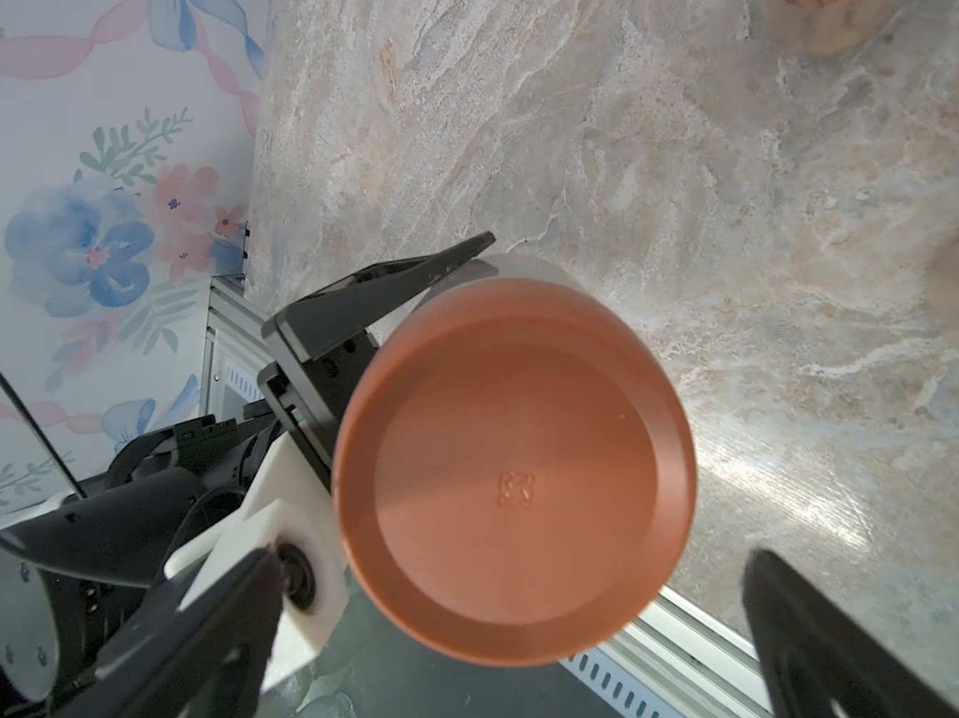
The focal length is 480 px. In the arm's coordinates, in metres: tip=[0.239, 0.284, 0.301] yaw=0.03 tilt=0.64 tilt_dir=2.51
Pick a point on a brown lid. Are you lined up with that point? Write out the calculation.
Brown lid: at (514, 473)
Going straight down, the gripper lands at: (541, 551)
Offset right in the image ≈ -0.004 m
Offset up in the image ≈ 0.017 m
Image right, in the arm's axes = (cos(yaw), sin(yaw)) = (cos(0.03), sin(0.03)) = (1.000, 0.030)
Image up, in the arm's axes = (-sin(yaw), cos(yaw)) = (-0.030, 1.000)
Move = offset right × image right + offset up × image up = -0.004 × (1.000, 0.030) + 0.017 × (-0.030, 1.000) = (-0.005, 0.017) m
New position = tip + move = (0.239, 0.284) + (-0.005, 0.017) = (0.234, 0.301) m
Distance to move = √((-0.005)² + 0.017²) = 0.018 m
Lined up (within 0.02 m)? 0.018 < 0.02, so yes
